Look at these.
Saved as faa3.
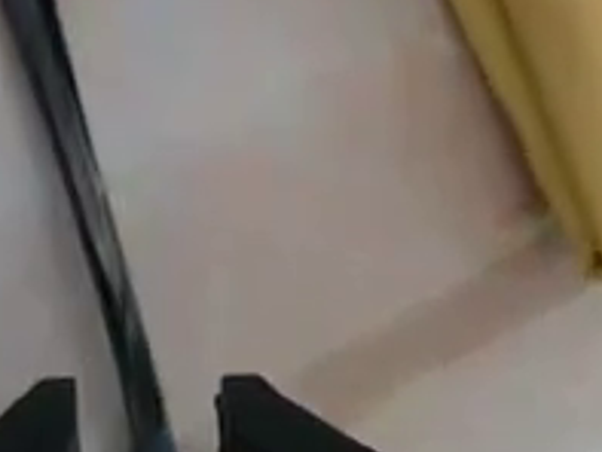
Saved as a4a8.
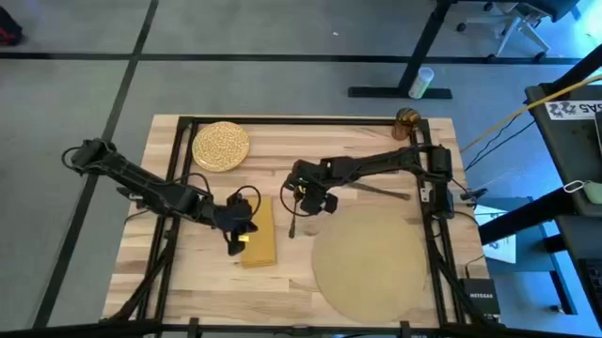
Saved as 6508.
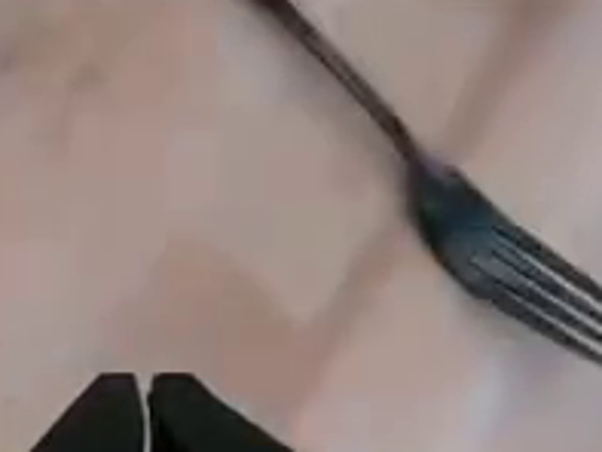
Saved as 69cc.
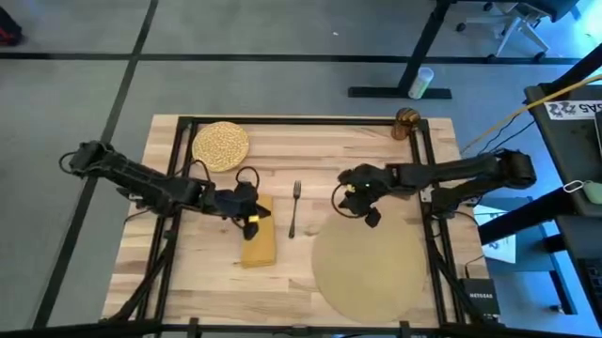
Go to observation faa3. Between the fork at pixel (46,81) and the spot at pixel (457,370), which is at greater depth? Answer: The spot at pixel (457,370) is the more distant one.
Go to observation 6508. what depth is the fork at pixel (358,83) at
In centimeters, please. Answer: The depth is 26.4 centimeters.
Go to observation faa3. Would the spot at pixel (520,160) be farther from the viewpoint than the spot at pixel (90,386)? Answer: yes
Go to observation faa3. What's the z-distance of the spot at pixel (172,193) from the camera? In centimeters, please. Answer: Depth: 14.5 centimeters.
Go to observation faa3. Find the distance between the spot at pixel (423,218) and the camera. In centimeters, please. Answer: The spot at pixel (423,218) sits about 17.4 centimeters away.
